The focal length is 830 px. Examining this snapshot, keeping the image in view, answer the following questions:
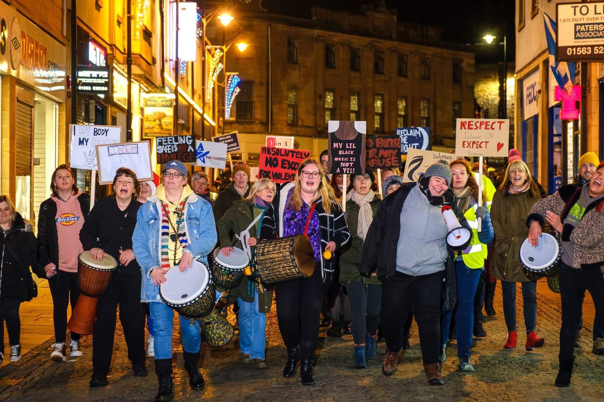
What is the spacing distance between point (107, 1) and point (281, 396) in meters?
19.9

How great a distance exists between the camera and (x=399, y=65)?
58059mm

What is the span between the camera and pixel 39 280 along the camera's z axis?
14.3m

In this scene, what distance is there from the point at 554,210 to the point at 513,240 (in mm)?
1161

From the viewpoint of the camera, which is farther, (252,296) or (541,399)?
(252,296)

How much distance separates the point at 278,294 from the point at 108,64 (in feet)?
58.3

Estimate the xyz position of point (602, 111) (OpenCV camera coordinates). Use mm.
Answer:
(6899, -2054, 19017)

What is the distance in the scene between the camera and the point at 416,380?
6953 millimetres

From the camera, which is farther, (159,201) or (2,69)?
(2,69)

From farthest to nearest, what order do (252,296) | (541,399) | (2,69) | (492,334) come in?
1. (2,69)
2. (492,334)
3. (252,296)
4. (541,399)

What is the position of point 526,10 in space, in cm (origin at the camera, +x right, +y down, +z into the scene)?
(752, -638, 2768)

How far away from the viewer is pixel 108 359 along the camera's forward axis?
6.85 m

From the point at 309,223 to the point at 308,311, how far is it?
0.73m

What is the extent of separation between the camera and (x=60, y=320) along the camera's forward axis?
798 centimetres

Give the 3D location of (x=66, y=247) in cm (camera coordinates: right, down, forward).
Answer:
(-225, 44, 796)

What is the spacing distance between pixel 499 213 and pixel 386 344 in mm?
2170

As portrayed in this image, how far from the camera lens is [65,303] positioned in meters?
8.03

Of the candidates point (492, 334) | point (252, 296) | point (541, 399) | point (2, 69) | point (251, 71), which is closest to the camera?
point (541, 399)

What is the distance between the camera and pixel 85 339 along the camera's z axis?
357 inches

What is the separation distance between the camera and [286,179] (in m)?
12.6

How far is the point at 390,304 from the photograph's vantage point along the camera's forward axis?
697 cm

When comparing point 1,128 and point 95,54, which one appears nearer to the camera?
point 1,128

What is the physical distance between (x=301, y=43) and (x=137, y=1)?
2741 cm
